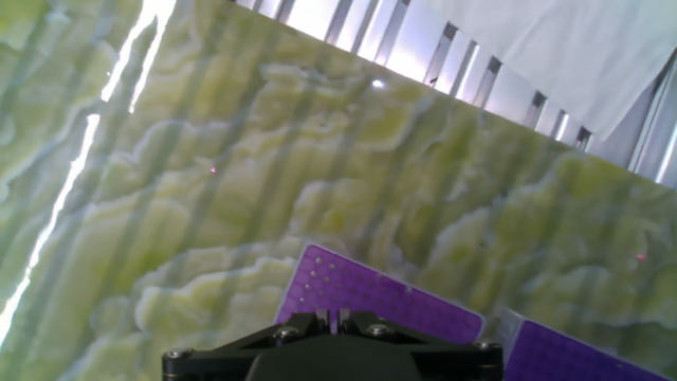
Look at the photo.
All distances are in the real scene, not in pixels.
**Question:** Distance, the point at (x=407, y=61) to the point at (x=344, y=149)?
**Answer:** I get 8.1 cm.

**Question:** I want to know how far the point at (x=322, y=211) is from the point at (x=321, y=160).
**Answer:** That's roughly 3.7 cm.

**Question:** Compute the depth of the point at (x=407, y=61) in camera coordinates.
**Answer:** Its depth is about 35.4 cm.

**Question:** Any idea how far the point at (x=165, y=102) is from the point at (x=574, y=137)?
**Answer:** My estimate is 30.1 cm.

**Question:** What is the distance between the camera and the point at (x=122, y=253)?
**Answer:** It's roughly 34.3 cm from the lens.

**Question:** Tell me the distance between the camera and the point at (x=165, y=102).
**Answer:** 34.9 cm from the camera.

**Question:** For this image, determine the depth of the point at (x=322, y=211).
**Answer:** The point at (x=322, y=211) sits about 34.7 cm away.

